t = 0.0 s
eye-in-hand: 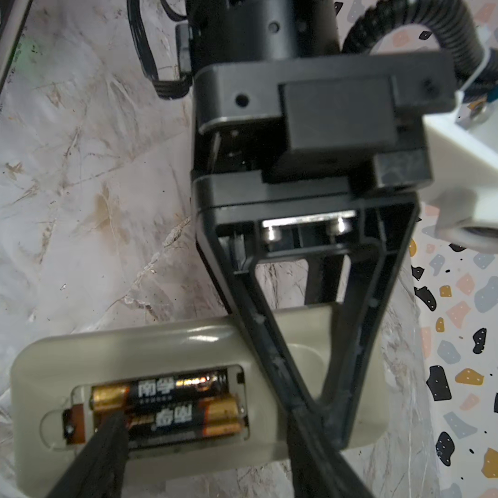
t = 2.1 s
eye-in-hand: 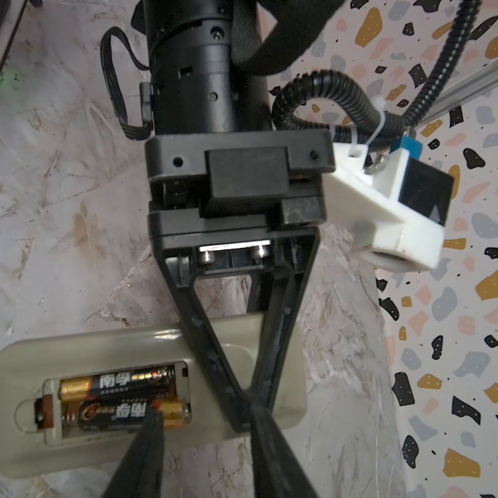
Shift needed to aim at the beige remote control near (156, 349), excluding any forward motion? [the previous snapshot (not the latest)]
Roughly 0.6 inches to the left and 0.5 inches up.
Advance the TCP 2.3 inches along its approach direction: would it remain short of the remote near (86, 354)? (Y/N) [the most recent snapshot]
N
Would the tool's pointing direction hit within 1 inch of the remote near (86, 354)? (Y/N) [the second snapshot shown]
N
